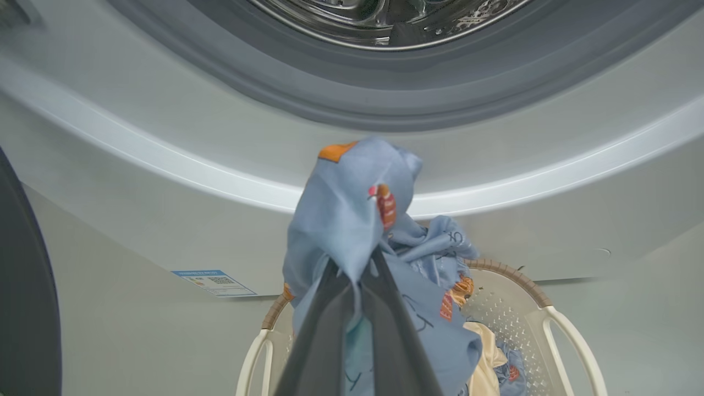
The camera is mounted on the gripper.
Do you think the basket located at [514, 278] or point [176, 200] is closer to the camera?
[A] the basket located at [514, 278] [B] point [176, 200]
[B] point [176, 200]
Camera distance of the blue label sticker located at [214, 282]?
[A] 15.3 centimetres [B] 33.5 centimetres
[B] 33.5 centimetres
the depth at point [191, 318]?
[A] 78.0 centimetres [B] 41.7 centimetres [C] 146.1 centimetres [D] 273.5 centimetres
[B] 41.7 centimetres
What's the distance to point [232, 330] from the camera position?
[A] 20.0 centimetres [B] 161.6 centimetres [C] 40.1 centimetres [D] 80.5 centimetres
[C] 40.1 centimetres
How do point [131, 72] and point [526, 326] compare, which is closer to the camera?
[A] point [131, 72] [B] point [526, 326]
[A] point [131, 72]
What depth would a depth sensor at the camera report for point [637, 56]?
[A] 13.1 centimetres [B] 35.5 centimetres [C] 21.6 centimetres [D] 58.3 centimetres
[A] 13.1 centimetres
